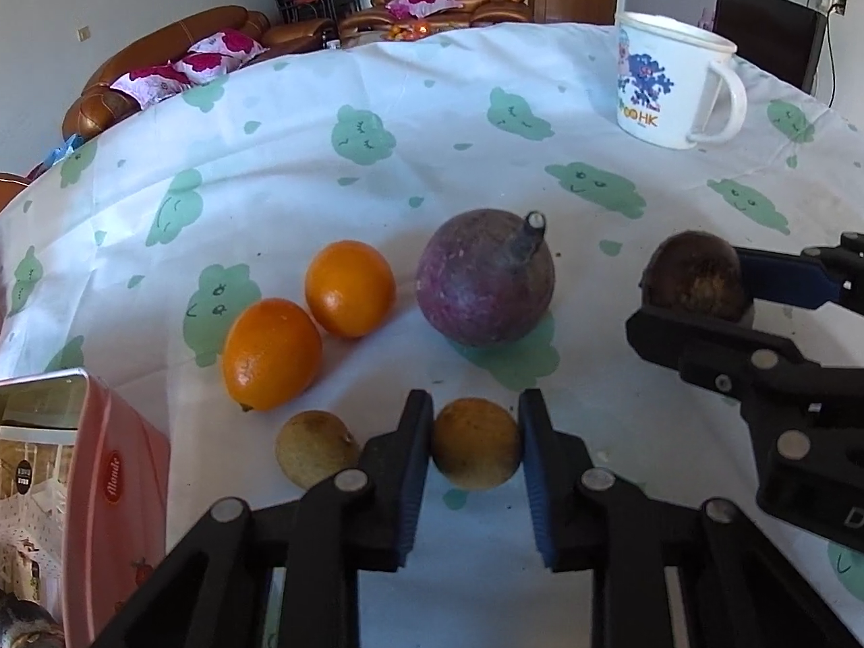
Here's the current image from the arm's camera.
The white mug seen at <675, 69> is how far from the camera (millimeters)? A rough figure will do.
234 mm.
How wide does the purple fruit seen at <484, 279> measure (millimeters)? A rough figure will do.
About 48 mm across.
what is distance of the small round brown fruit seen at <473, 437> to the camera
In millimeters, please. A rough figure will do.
I'd say 101 mm.
